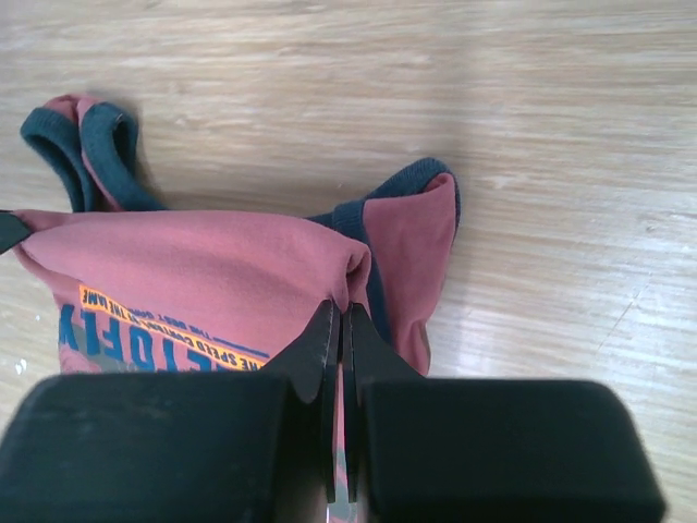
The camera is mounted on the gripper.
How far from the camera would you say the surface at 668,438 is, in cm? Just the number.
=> 17
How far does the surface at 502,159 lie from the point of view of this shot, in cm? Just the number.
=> 17
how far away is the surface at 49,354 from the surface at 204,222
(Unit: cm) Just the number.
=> 23
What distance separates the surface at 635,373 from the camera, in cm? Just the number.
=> 17
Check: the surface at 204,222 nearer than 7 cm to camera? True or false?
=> false
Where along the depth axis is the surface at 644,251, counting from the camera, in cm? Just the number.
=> 16
